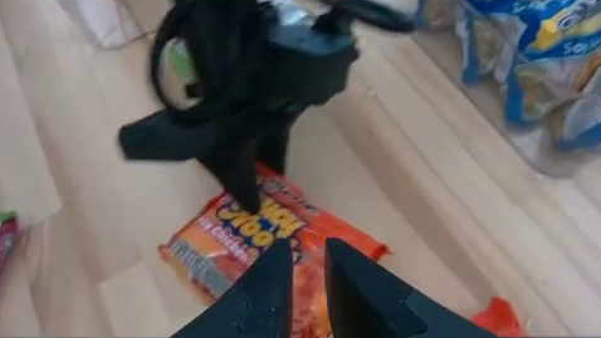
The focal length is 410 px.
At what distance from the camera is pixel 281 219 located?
0.994 ft

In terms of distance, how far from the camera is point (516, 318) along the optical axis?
29.1 cm

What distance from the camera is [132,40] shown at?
0.43m

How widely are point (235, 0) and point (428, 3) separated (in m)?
0.24

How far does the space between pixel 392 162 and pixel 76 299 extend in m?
0.29

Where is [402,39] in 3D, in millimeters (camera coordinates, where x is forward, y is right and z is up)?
(433, 105, 134)

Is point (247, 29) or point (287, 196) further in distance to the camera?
point (287, 196)

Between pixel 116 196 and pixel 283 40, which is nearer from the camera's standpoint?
pixel 283 40

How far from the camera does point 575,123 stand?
1.121 ft

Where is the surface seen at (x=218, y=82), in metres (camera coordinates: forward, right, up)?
(0.256, -0.052, 0.055)

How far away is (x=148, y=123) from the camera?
226 millimetres

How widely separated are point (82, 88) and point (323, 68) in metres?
0.29

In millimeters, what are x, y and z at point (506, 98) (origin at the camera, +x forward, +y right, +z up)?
(382, 186, 64)

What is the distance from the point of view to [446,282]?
32.5cm

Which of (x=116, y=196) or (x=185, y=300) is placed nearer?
(x=185, y=300)

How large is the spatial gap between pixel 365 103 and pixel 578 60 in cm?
17.6

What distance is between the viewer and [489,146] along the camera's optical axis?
38.0cm

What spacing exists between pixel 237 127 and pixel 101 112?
0.682 feet

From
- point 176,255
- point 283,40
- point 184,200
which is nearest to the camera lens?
point 283,40

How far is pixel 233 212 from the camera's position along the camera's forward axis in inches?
12.13

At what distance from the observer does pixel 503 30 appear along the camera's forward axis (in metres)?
0.36

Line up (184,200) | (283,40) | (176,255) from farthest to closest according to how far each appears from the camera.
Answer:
(184,200)
(176,255)
(283,40)

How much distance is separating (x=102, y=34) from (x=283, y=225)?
1.022 feet
